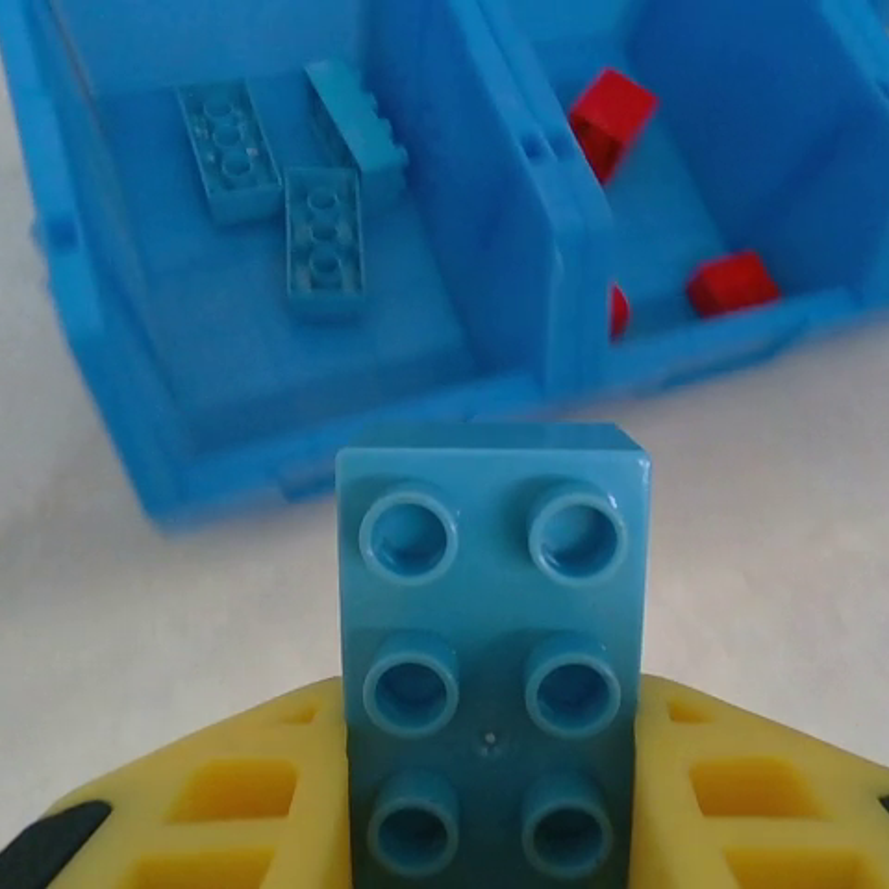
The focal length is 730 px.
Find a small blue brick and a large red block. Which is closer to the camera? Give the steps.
Small blue brick: at (354, 134), depth ~ 31.6 cm
Large red block: at (610, 115), depth ~ 35.1 cm
Compare the depths: 31.6 < 35.1
Closer to the camera: small blue brick
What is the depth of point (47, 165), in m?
0.199
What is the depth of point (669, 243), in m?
0.370
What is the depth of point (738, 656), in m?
0.304
